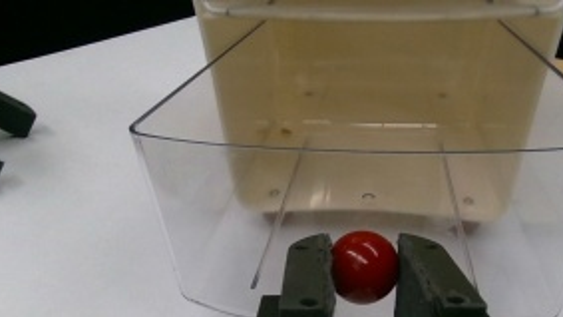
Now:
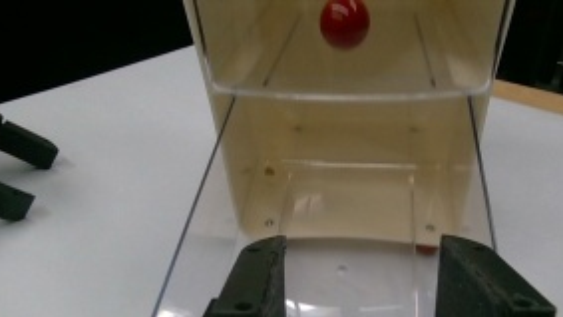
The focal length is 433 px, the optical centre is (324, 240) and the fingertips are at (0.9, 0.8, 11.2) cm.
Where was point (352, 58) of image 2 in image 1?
out of view
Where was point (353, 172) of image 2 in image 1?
[374, 137]
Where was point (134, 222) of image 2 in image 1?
[116, 193]
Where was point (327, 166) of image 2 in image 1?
[344, 128]
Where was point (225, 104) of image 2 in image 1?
[226, 40]
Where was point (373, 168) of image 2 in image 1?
[398, 133]
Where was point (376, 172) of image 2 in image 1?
[402, 137]
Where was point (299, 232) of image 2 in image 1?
[309, 203]
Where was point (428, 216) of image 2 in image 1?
[466, 187]
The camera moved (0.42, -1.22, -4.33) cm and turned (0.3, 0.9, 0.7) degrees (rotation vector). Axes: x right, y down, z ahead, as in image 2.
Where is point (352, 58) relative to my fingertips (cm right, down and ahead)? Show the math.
Same point in image 1: out of view, so can't triangulate
Depth by eye ~ 18.6 cm
Right of the camera = (x - centre x) * depth / focal length = (352 - 324) * 18.6 / 433 = 1.2 cm
Down from the camera = (y - centre y) * depth / focal length = (58 - 240) * 18.6 / 433 = -7.8 cm
Offset = (right, down, depth) - fingertips = (1.2, -7.8, 18.6) - (0.9, 0.8, 11.2) = (0.3, -8.6, 7.4) cm
Would closing now pinch that exact spot? no
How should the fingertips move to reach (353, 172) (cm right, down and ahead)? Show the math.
Same point in image 1: (374, 137)
Lens distortion: small
With the camera's turn undone = (374, 137) rotated by (-0.3, -0.9, -0.7) degrees = (366, 139)
Disparity in y = 139 - 172 = -33 px
Pixels from centre = 139 - 240 = -101 px
Depth = (focal length * move down - pixels from centre * move ahead) / disparity = (433 * (-1.22) - (-101) * (-4.33)) / (-33) = (-528.26 - 437.33) / (-33) = -965.59 / (-33) = 29.3 cm
Right of the camera = (x - centre x) * depth / focal length = (353 - 324) * 29.3 / 433 = 2.0 cm
Down from the camera = (y - centre y) * depth / focal length = (172 - 240) * 29.3 / 433 = -4.6 cm
Offset = (right, down, depth) - fingertips = (2.0, -4.6, 29.3) - (0.9, 0.8, 11.2) = (1.1, -5.4, 18.1) cm
Would closing now pinch that exact spot? no
